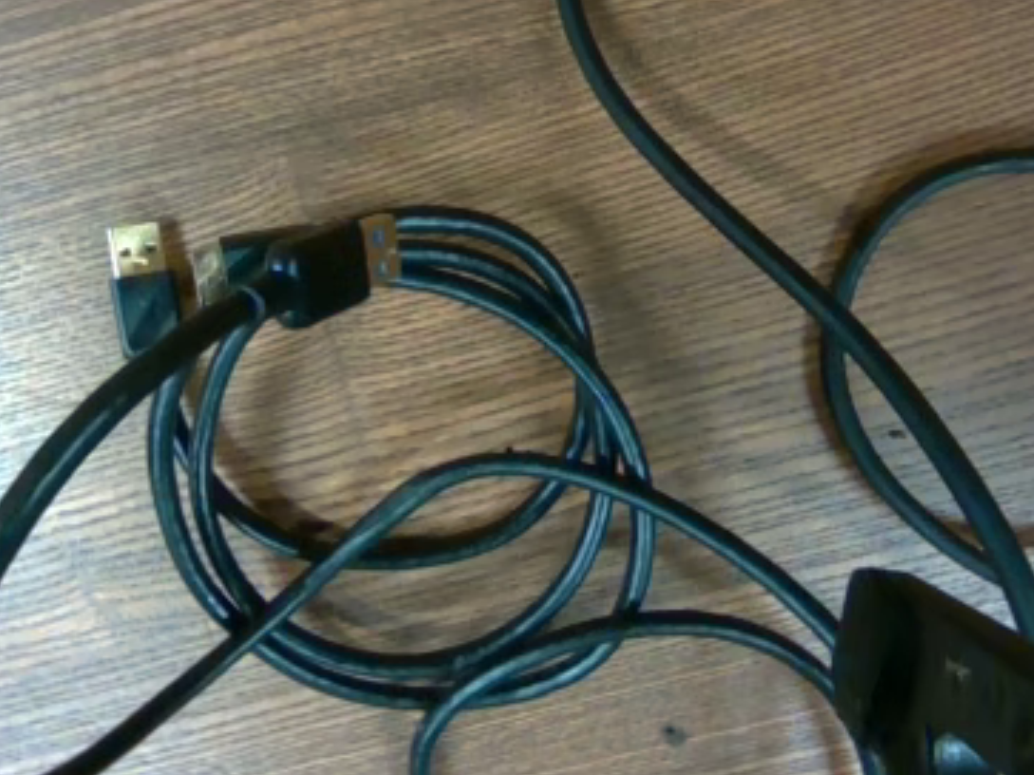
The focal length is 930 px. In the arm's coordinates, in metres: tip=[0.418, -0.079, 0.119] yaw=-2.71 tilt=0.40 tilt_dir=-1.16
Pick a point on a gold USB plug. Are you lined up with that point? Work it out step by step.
Gold USB plug: at (146, 280)
Where the gripper would land: (413, 402)
Error right in the image ≈ -0.063 m
Error up in the image ≈ 0.030 m
Image right, in the arm's axes = (cos(yaw), sin(yaw)) = (cos(-2.71), sin(-2.71)) = (-0.908, -0.418)
Image up, in the arm's axes = (-sin(yaw), cos(yaw)) = (0.418, -0.908)
Move = error right · image right + error up · image up = -0.063 · (-0.908, -0.418) + 0.030 · (0.418, -0.908) = (0.070, -0.001) m
New position = tip + move = (0.418, -0.079) + (0.070, -0.001) = (0.488, -0.080) m
Distance to move = √(0.070² + (-0.001)²) = 0.070 m
Lined up (within 0.02 m)? 0.070 ≥ 0.02, so no
